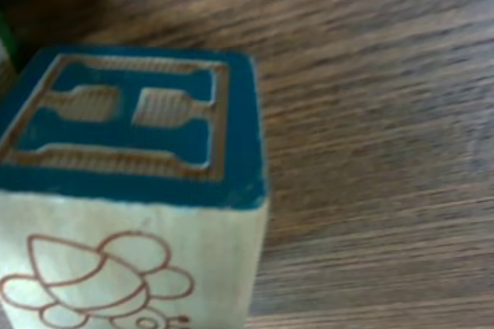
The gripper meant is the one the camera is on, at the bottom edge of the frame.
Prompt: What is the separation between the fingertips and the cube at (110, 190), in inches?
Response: Around 2.5 inches, I'd say.

